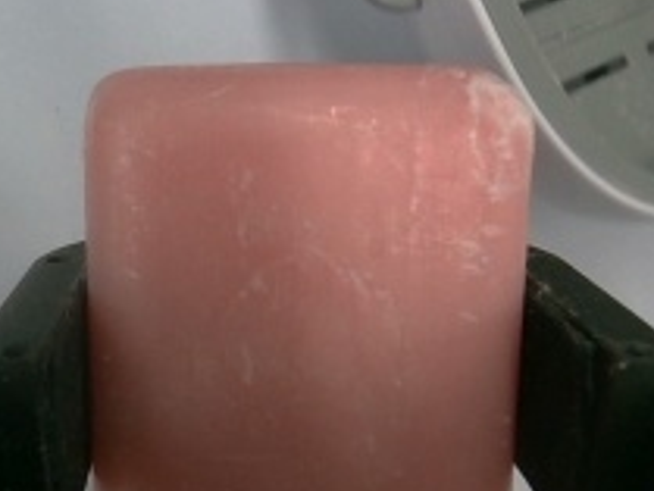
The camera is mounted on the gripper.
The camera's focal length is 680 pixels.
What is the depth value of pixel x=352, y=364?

7.6 cm

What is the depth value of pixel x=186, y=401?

7.6 cm

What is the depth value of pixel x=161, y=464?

7.7 cm

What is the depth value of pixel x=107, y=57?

15.3 cm

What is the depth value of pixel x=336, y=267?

7.5 cm

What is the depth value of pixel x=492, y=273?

7.9 cm

